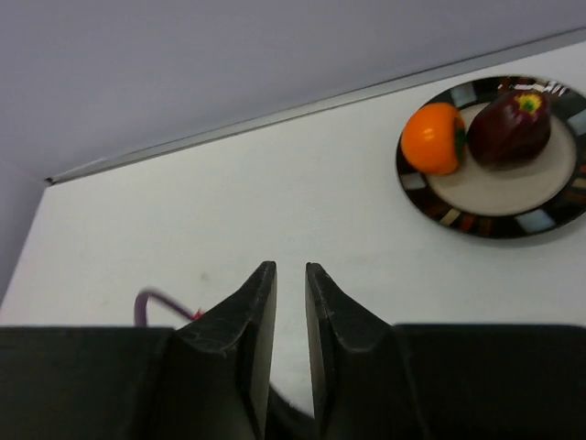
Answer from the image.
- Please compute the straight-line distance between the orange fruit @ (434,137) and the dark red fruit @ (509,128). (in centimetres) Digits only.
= 7.0
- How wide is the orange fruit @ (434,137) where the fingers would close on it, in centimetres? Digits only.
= 6.8
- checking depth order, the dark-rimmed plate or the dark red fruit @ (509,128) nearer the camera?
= dark red fruit
